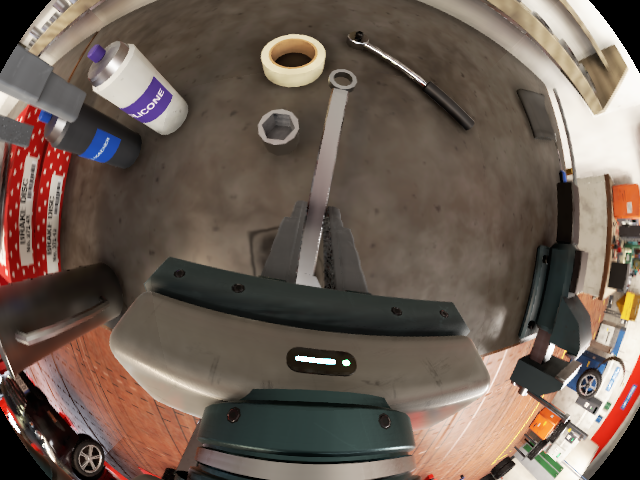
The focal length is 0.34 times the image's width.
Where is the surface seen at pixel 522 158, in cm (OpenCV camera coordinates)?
(43.1, -17.4, 29.6)

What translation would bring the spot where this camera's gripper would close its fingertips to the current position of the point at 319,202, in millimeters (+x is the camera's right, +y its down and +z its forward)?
(4, -12, -3)

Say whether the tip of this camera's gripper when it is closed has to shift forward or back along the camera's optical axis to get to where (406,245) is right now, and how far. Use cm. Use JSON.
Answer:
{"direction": "forward", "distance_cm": 7.4}

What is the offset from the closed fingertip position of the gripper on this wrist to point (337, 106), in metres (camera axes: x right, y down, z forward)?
(0.023, -0.116, -0.009)

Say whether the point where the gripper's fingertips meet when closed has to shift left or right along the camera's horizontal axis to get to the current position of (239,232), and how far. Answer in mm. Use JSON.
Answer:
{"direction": "left", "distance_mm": 97}

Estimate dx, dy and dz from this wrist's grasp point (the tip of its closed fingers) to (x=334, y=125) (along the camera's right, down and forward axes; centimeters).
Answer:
(1.9, -9.2, -0.7)

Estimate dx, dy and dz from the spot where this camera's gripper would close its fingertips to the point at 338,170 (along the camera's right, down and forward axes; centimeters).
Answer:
(2.8, -6.5, 5.9)

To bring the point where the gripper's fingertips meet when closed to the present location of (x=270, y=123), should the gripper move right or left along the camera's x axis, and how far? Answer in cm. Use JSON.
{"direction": "left", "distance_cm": 5.0}

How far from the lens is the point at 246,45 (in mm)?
239

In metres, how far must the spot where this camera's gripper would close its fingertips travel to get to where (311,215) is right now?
0.005

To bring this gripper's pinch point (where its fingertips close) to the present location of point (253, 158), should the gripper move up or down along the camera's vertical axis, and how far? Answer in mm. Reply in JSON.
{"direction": "up", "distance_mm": 80}

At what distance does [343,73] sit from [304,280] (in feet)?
0.77

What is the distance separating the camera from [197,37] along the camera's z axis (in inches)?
8.94

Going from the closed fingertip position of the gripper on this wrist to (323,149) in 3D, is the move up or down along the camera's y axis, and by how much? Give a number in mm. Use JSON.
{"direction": "up", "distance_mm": 65}

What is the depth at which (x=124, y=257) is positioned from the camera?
245 millimetres

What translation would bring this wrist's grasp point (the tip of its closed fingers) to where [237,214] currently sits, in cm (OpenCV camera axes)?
(-10.0, -0.8, 5.2)

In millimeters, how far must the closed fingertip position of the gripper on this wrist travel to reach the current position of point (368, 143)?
140

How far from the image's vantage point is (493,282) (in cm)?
30.2
